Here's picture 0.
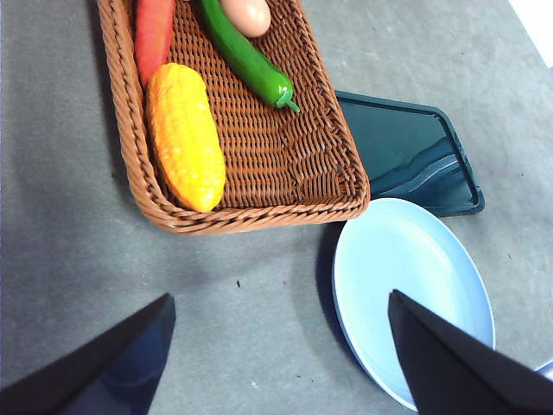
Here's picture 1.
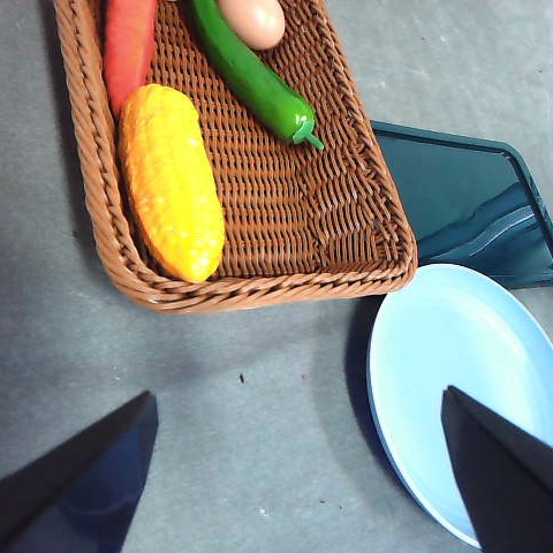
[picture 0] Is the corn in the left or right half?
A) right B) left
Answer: B
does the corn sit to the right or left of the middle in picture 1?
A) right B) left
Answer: B
